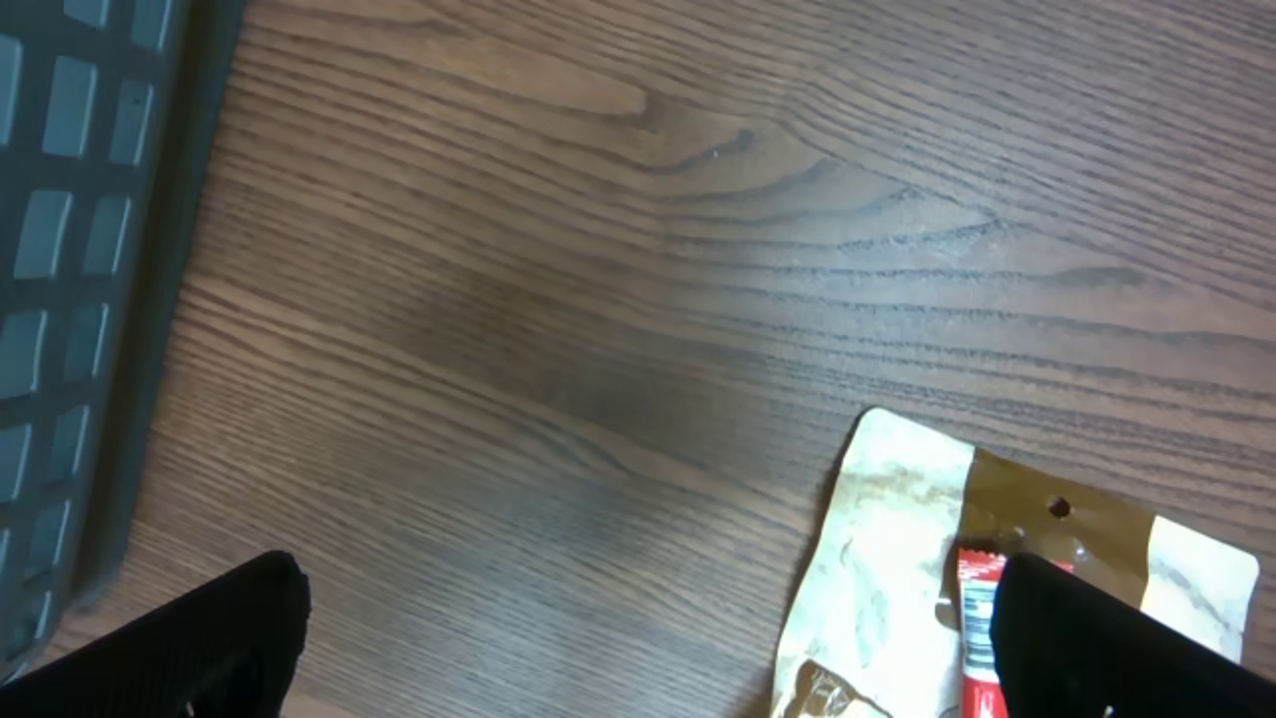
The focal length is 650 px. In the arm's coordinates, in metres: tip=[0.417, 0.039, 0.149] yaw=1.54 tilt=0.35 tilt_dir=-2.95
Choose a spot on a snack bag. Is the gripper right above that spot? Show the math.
Snack bag: pixel (898, 579)
Spot straight below the gripper: (671, 403)
Error right in the image: about 0.087 m
Error up in the image: about -0.065 m
Image right, in the arm's axes = (cos(yaw), sin(yaw)) = (cos(1.54), sin(1.54)) = (0.031, 1.000)
Image up, in the arm's axes = (-sin(yaw), cos(yaw)) = (-1.000, 0.031)
Move = error right * image right + error up * image up = 0.087 * (0.031, 1.000) + (-0.065) * (-1.000, 0.031) = (0.068, 0.085) m
New position = tip + move = (0.417, 0.039) + (0.068, 0.085) = (0.485, 0.124) m
Distance to move = sqrt(0.068^2 + 0.085^2) = 0.109 m
Lined up (within 0.02 m)? 0.109 >= 0.02, so no
